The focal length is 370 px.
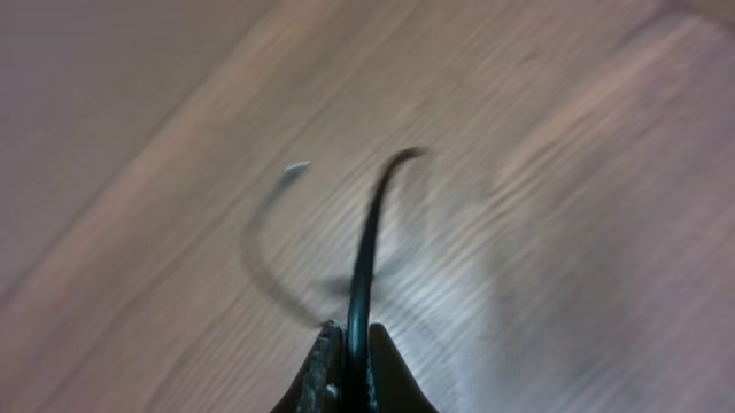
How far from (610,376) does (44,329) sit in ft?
2.108

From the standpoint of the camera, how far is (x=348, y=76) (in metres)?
0.444

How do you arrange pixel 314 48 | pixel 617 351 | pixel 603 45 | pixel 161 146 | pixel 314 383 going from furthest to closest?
1. pixel 161 146
2. pixel 314 48
3. pixel 603 45
4. pixel 617 351
5. pixel 314 383

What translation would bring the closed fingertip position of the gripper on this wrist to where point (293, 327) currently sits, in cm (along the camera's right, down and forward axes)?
(-7.4, 9.4, 29.5)

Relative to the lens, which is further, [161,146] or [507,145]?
[161,146]

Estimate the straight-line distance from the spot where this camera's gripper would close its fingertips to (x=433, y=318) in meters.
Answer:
0.279

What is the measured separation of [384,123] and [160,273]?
32.3cm

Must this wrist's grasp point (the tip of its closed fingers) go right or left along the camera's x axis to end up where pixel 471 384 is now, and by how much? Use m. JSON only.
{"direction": "right", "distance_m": 0.096}

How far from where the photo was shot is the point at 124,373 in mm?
430

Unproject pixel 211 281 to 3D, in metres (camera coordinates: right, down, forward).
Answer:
(-0.176, 0.089, 0.428)

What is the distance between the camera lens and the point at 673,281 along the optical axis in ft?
1.019

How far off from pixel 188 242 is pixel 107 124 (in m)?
0.192

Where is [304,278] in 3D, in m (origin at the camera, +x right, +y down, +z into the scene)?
(-0.063, 0.079, 0.399)

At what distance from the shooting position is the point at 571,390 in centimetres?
31.2

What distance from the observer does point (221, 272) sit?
1.403 ft

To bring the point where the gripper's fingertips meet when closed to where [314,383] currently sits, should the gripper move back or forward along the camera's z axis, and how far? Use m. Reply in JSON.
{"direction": "back", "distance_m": 0.031}

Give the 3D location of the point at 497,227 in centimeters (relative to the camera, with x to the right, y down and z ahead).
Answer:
(12.9, 2.2, 35.9)

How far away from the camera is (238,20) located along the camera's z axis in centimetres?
49.4

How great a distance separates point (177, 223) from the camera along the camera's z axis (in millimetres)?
461

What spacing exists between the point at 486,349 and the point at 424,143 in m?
0.211

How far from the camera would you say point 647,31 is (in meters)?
0.364

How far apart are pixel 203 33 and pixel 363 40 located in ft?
0.699

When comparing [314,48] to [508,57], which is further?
[314,48]

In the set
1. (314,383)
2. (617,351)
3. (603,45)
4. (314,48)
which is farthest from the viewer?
(314,48)

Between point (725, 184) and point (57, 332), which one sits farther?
point (57, 332)

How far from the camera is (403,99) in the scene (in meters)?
0.418

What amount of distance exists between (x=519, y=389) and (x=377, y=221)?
200 mm
